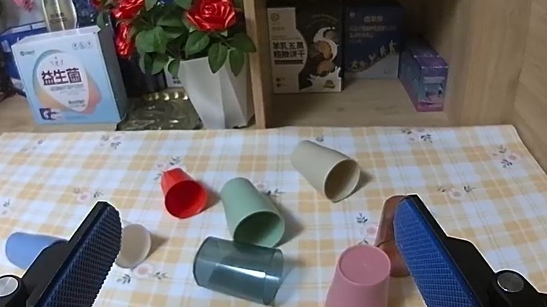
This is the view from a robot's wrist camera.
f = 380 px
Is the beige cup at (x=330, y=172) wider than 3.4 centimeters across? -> Yes.
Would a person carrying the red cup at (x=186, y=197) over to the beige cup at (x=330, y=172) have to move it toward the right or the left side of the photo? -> Right.
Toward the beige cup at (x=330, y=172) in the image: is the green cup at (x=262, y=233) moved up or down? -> Up.
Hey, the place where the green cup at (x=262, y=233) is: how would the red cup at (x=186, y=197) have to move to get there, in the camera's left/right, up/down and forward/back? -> 11 centimeters to the right / 3 centimeters down / 6 centimeters back.
